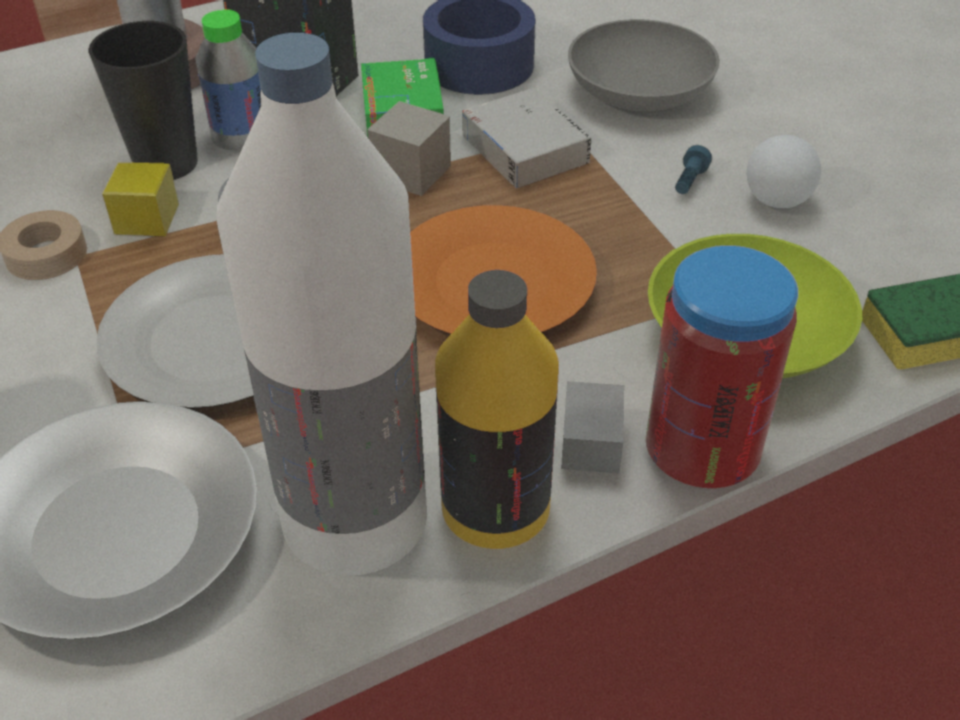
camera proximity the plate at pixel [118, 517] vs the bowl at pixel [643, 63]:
the plate
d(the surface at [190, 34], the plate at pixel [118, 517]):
52.9 centimeters
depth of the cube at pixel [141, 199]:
85.0 centimeters
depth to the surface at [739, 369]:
61.6 centimeters
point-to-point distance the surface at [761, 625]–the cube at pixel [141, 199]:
104.5 centimeters
